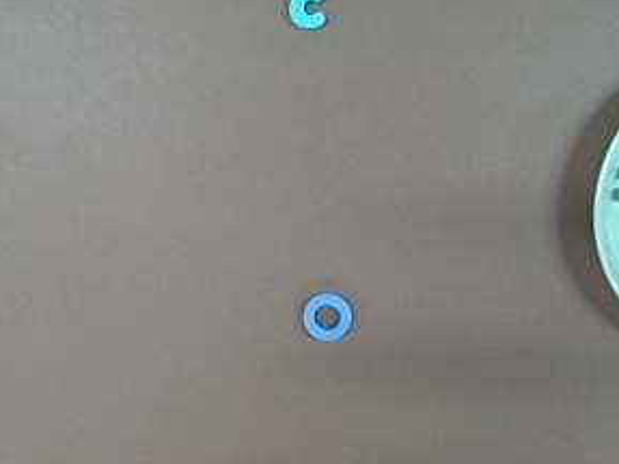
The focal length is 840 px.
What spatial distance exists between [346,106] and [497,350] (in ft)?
0.652

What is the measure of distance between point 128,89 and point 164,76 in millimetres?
26

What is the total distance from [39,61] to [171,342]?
0.676 ft

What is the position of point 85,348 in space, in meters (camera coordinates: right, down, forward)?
(-0.157, 0.081, 0.572)

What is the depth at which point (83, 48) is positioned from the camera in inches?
21.61

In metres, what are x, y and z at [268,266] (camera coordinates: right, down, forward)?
(-0.029, 0.024, 0.574)

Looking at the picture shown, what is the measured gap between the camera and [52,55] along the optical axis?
54.8cm

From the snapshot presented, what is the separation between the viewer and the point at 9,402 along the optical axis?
1.878ft

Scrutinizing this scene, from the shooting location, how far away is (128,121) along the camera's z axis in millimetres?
556

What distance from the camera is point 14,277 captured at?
56.3cm

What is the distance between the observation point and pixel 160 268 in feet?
1.867

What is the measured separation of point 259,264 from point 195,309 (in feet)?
0.180

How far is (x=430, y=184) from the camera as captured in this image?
57.5cm

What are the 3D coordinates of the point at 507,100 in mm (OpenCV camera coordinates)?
(129, -85, 572)

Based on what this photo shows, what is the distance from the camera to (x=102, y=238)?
0.564 m

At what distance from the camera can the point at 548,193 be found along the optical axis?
58.1cm

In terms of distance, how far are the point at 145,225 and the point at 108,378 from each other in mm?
112
